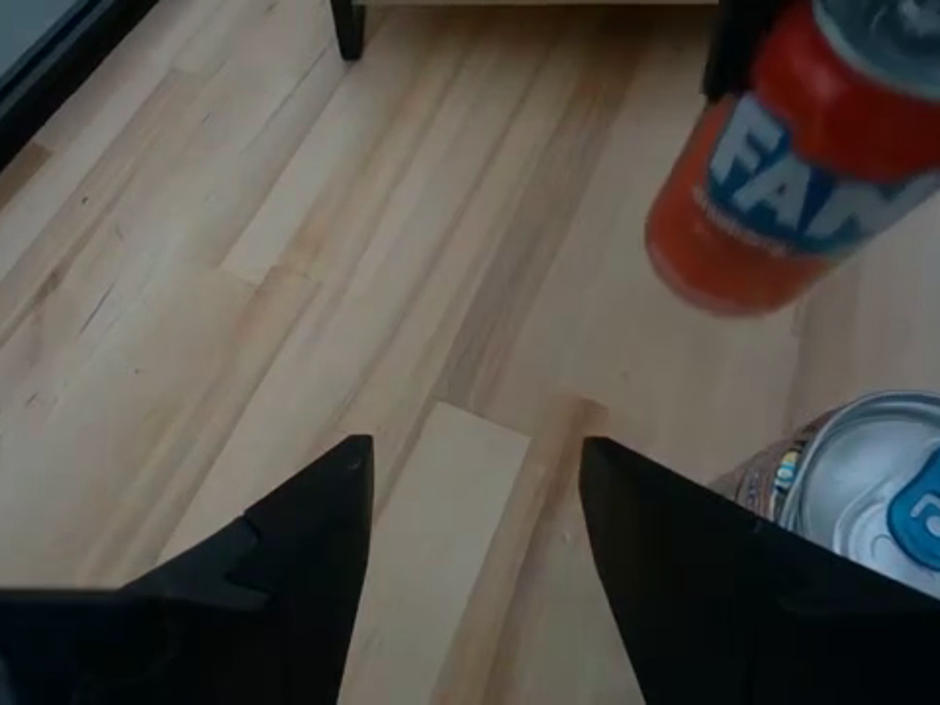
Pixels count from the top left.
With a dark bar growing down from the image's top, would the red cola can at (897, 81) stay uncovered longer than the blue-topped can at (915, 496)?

No

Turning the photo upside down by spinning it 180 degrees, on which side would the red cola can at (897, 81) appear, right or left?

Left

